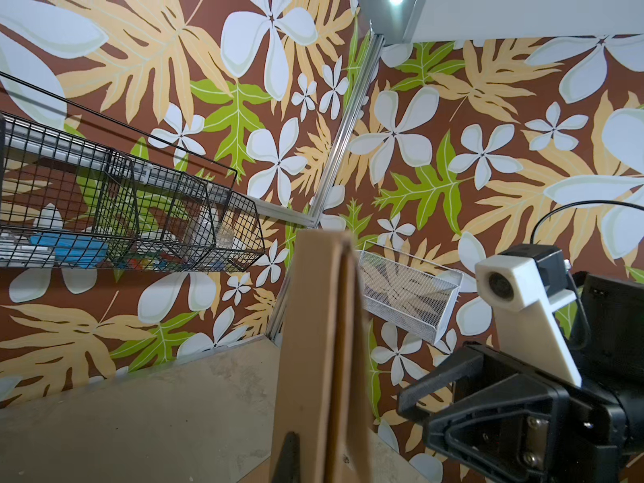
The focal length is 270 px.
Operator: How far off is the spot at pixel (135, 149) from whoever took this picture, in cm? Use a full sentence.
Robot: From the lens, the spot at pixel (135, 149) is about 39.7cm away.
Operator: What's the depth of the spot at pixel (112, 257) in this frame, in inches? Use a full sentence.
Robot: The depth of the spot at pixel (112, 257) is 12.3in.
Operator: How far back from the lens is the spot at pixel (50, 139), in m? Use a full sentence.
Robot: The z-distance from the camera to the spot at pixel (50, 139) is 0.305m.
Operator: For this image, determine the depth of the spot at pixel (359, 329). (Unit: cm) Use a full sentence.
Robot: The depth of the spot at pixel (359, 329) is 9.7cm.
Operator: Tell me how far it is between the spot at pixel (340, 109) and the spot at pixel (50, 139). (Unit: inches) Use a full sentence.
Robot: Measured point to point, the spot at pixel (340, 109) and the spot at pixel (50, 139) are 26.1in apart.
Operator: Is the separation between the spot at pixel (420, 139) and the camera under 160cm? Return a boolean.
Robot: True
